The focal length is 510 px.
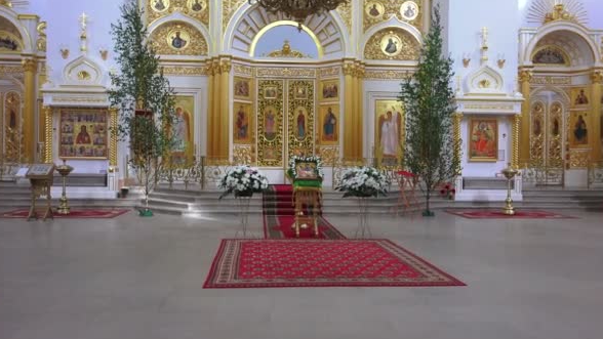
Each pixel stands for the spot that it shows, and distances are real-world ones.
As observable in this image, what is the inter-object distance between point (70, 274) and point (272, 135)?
1284cm

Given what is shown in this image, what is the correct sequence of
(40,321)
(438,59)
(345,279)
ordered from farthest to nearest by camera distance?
(438,59) → (345,279) → (40,321)

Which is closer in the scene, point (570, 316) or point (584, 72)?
point (570, 316)

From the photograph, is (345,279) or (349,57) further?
(349,57)

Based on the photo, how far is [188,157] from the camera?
18046 mm

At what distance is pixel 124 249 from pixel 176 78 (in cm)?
1126

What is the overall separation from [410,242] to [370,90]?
1042cm

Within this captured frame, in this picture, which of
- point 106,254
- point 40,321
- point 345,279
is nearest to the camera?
point 40,321

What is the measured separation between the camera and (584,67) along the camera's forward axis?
19.6m

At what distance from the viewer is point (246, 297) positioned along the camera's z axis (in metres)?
5.30

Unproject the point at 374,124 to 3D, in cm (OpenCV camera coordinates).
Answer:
(267, -164, 1871)

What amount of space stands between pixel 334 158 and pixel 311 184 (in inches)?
286

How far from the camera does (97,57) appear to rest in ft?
51.2

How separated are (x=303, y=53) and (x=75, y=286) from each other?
1437 cm

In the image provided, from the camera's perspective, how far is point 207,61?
17858mm

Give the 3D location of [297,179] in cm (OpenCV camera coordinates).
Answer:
(-7, 20, 979)

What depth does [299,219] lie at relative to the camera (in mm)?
10188

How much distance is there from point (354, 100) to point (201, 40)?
5.81 metres

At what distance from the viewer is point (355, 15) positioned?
17.9 metres

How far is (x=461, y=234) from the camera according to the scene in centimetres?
1019

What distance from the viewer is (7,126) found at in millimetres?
19048

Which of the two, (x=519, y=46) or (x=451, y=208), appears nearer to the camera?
(x=451, y=208)

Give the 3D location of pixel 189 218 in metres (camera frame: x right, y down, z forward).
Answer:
(-2.72, 1.19, 12.42)
